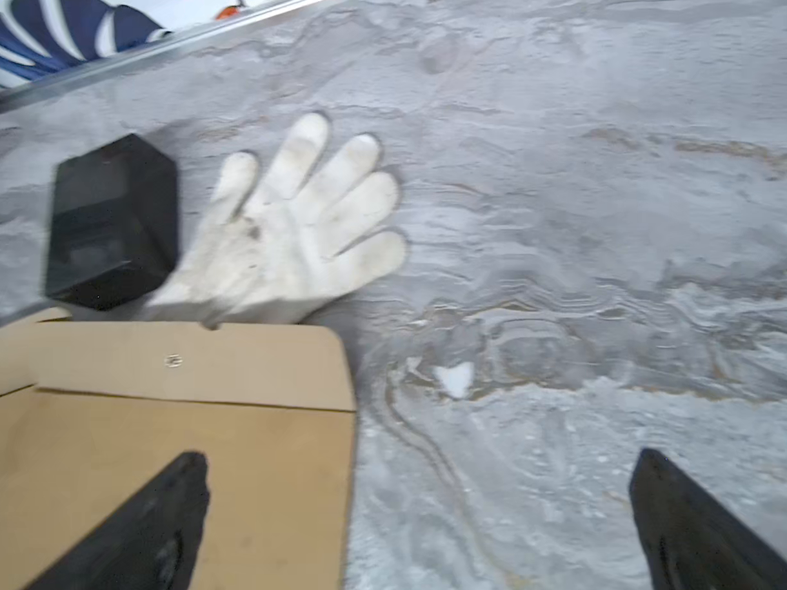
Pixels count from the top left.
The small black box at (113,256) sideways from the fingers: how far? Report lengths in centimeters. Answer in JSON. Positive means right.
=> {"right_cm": -20.6}
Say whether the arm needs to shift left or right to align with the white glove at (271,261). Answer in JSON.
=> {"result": "left"}
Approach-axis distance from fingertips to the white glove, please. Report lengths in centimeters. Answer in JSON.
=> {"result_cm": 19.6}
